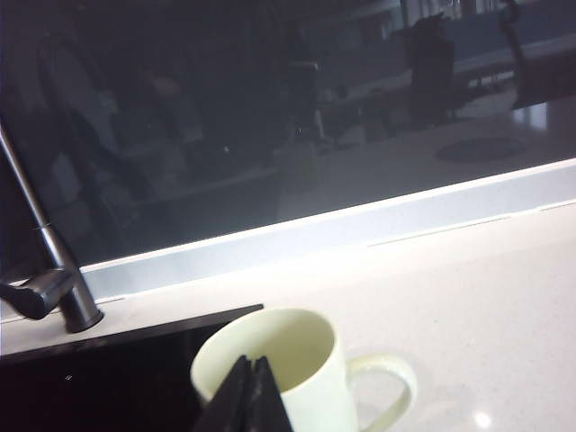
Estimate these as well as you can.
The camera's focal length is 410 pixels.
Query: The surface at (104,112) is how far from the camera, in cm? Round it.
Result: I'd say 53 cm.
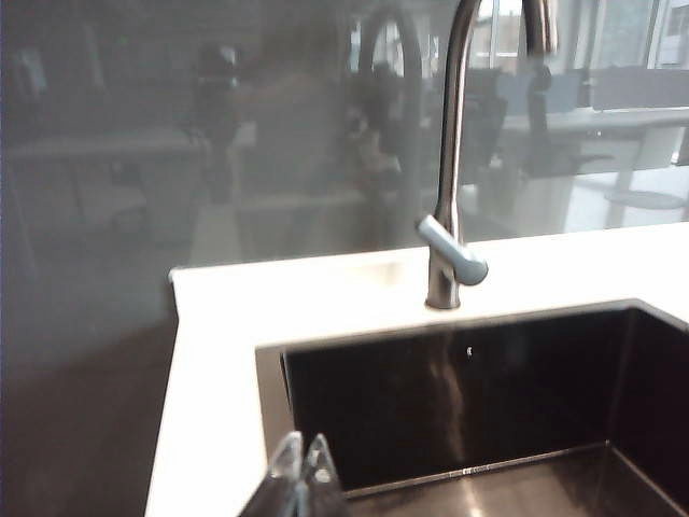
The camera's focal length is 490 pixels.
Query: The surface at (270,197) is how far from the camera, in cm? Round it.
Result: I'd say 62 cm.
